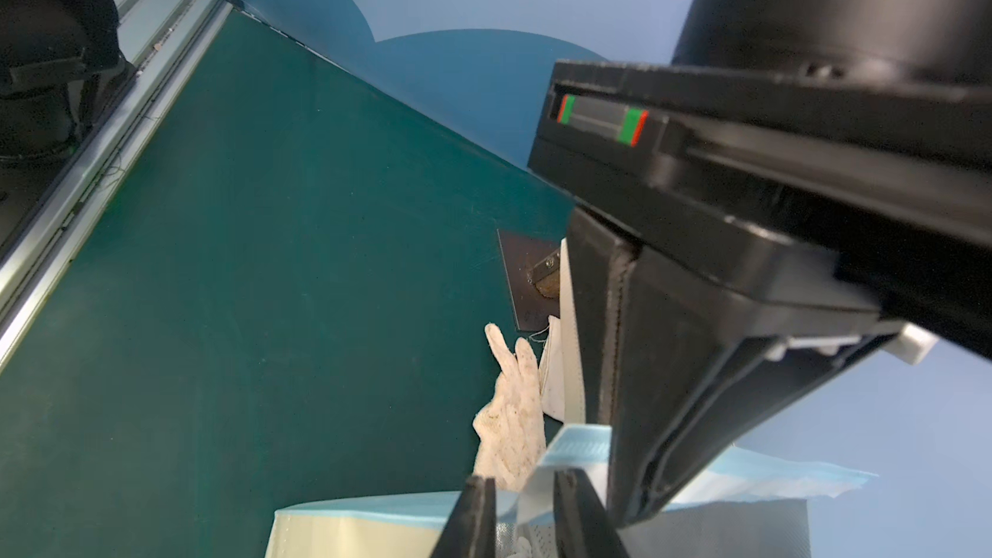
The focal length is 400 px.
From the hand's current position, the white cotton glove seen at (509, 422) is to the left.
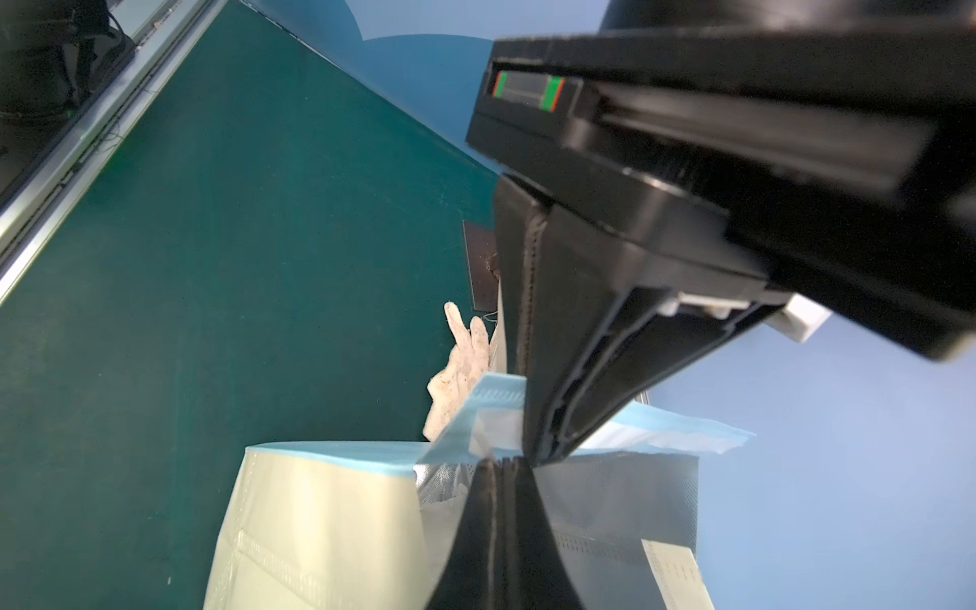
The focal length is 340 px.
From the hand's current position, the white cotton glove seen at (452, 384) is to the left.
